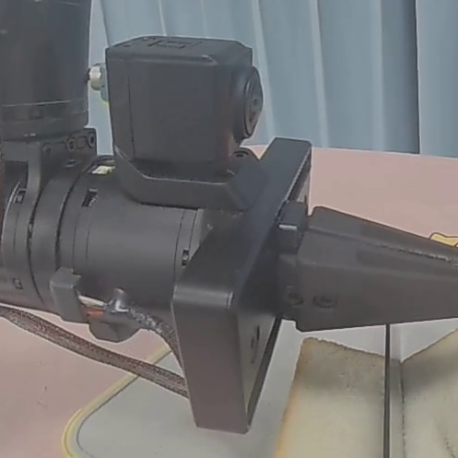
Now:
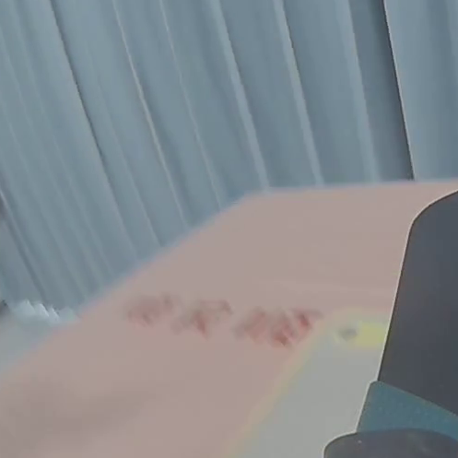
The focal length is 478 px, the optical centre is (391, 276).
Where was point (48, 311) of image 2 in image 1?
hidden
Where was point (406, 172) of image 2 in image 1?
[412, 148]
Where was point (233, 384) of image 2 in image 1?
hidden
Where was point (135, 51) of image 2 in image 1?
out of view
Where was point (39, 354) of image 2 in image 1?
hidden
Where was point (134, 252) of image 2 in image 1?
hidden
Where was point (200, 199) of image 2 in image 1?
hidden
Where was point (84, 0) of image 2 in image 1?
out of view
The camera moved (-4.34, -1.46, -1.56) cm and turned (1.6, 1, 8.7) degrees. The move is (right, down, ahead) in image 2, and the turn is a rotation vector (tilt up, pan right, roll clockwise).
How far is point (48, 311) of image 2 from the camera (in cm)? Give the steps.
In image 1: hidden, so can't triangulate
Depth by eye ≈ 230.7 cm
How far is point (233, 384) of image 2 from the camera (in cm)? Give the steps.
In image 1: hidden, so can't triangulate
Depth by eye ≈ 30.9 cm
